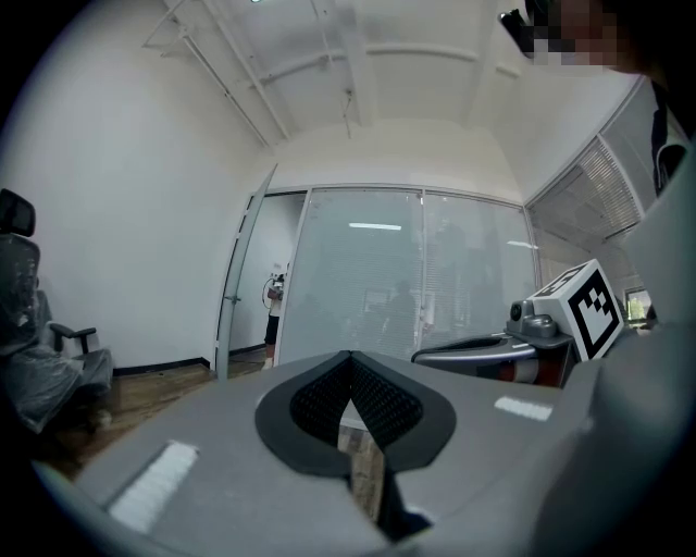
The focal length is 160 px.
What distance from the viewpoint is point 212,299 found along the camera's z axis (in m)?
1.58

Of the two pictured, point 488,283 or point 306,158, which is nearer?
point 488,283

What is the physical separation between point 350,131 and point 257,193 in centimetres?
137.7

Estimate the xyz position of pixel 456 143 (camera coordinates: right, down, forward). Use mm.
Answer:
(1310, -1641, 1465)

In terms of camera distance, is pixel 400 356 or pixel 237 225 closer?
pixel 400 356

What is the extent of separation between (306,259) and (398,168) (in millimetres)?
1352

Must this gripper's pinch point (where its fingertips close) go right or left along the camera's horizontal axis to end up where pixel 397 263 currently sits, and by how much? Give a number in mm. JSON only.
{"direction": "right", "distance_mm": 396}

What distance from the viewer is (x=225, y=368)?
992mm

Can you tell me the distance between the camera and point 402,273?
132.0 centimetres

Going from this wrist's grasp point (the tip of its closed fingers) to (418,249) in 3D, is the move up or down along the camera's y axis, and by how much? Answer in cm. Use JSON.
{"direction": "up", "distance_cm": 28.4}

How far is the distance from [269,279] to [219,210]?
1.09m

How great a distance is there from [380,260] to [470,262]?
0.80m

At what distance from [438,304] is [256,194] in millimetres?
2274

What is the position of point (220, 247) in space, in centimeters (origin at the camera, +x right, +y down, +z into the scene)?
(-157.7, -35.6, 169.0)

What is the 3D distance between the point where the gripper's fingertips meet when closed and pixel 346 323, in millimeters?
1269

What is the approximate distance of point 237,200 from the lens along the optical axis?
182.4 cm

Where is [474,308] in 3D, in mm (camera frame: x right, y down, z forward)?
(1039, 265, 1156)

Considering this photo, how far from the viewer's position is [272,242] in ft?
5.43

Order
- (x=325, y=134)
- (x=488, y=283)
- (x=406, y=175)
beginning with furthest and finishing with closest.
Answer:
1. (x=325, y=134)
2. (x=406, y=175)
3. (x=488, y=283)

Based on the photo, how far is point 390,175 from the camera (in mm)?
1507

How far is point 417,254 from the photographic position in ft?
4.36

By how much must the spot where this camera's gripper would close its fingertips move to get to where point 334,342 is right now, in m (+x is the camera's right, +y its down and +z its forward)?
(-0.133, 0.500, 1.213)

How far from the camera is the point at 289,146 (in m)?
1.90

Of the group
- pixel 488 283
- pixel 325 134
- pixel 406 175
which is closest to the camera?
pixel 488 283

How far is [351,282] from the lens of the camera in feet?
4.55

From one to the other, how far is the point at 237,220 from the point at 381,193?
174.4 cm
